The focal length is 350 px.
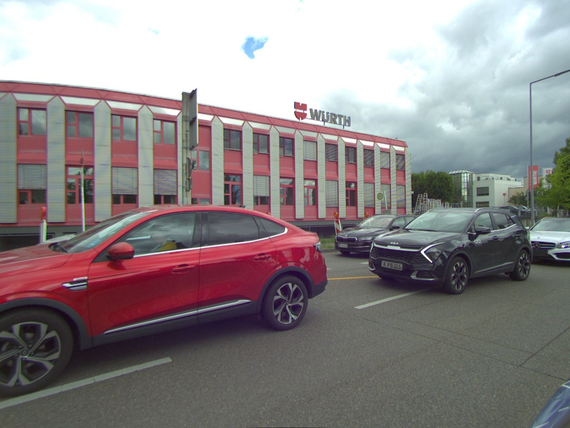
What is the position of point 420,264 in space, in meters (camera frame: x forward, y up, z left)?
(6.45, -0.89, -2.49)

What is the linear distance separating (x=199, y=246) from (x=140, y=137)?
18.0 meters

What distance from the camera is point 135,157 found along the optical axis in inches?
782

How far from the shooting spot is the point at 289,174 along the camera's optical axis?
25.4m

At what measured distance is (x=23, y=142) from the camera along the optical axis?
18.2 metres

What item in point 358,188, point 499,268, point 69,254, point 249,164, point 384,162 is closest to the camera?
point 69,254

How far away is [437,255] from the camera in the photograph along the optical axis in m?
6.49

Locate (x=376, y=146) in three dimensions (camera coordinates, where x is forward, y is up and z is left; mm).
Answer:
(30543, 5636, -7920)

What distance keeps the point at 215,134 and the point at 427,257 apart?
59.4 ft

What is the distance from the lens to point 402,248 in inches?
268

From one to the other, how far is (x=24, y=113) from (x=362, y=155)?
77.0ft

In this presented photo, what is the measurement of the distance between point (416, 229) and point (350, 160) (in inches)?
857

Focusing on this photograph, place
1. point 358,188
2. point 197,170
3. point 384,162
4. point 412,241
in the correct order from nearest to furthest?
point 412,241 → point 197,170 → point 358,188 → point 384,162

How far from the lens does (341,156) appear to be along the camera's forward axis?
28.2 meters

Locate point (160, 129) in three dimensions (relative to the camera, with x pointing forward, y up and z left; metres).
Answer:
(20.44, 4.68, 7.15)

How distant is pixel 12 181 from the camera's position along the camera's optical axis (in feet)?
58.7

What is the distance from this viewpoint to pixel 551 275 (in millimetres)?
8547

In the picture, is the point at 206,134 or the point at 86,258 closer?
the point at 86,258

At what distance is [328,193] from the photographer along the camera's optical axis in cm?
2747

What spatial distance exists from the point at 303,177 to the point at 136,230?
22698 mm

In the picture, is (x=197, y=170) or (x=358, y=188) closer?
(x=197, y=170)

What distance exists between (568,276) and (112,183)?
19722mm
